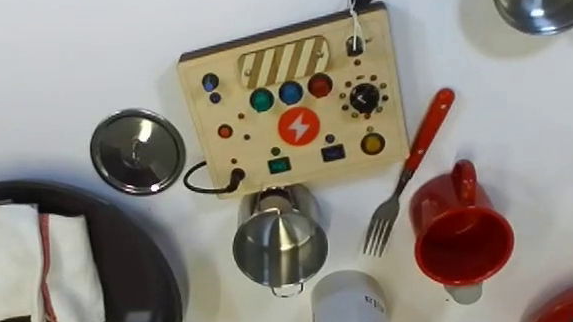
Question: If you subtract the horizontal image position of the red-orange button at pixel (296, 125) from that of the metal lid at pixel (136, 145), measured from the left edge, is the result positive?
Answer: No

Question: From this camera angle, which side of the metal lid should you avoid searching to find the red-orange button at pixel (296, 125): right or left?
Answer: Left

